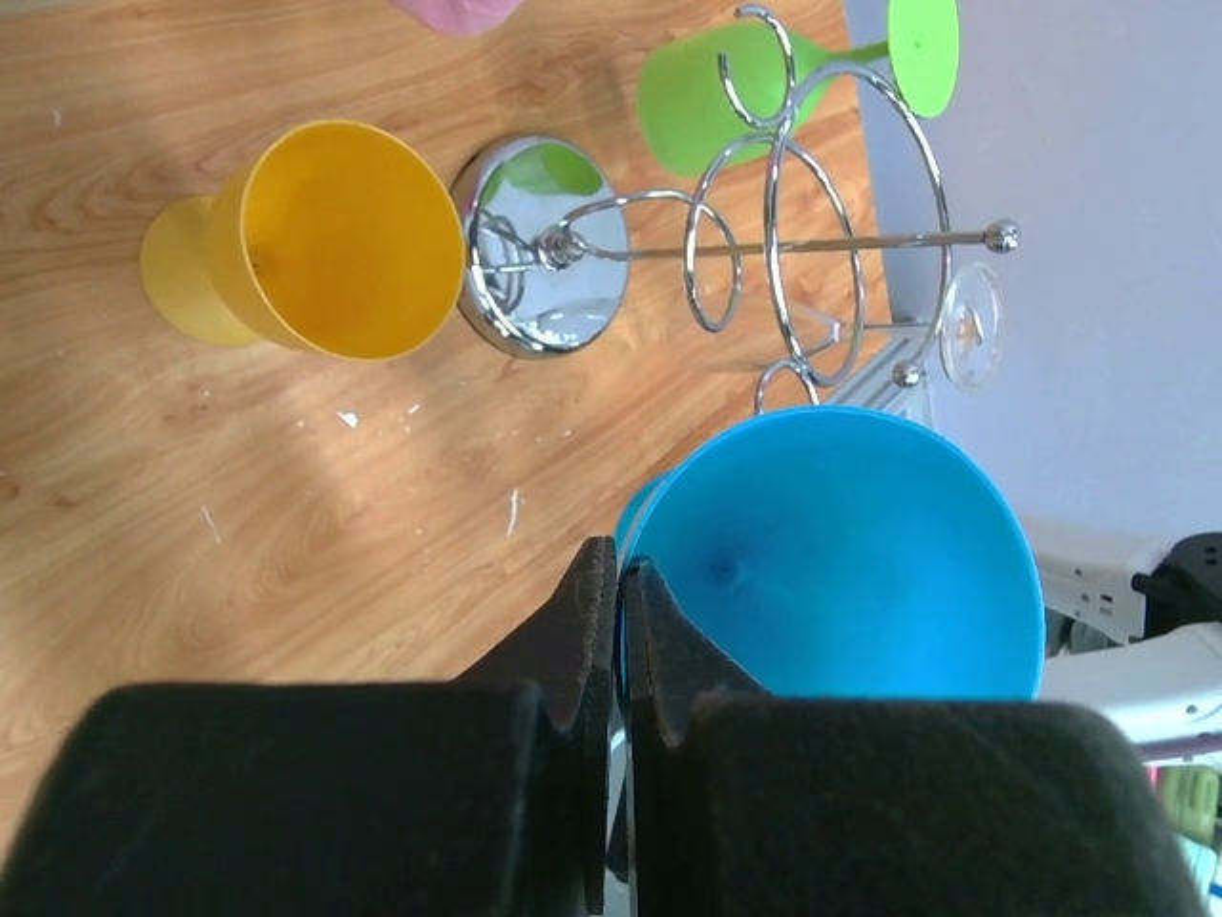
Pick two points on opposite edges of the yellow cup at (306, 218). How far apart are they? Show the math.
True span ≈ 7.7 cm
Opposite edges: (293, 346), (317, 122)
Span in pixels = sqrt((317 - 293)^2 + (346 - 122)^2) = 225 px
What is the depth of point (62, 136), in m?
0.331
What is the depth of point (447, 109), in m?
0.456
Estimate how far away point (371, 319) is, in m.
0.313
